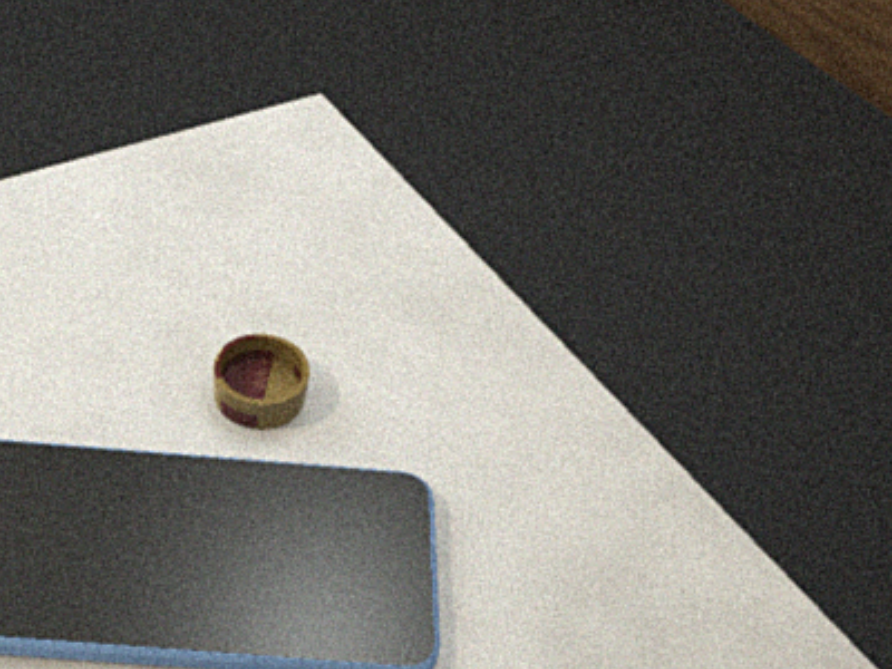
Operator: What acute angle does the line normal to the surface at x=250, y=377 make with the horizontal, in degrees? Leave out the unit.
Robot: 90
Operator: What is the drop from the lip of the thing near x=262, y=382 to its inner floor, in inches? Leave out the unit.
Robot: 0.4
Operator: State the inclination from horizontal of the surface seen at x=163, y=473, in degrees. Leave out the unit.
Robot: 0
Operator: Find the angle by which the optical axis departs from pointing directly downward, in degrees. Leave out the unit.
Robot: 46
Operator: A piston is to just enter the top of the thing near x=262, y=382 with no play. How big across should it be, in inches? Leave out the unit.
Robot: 1.2
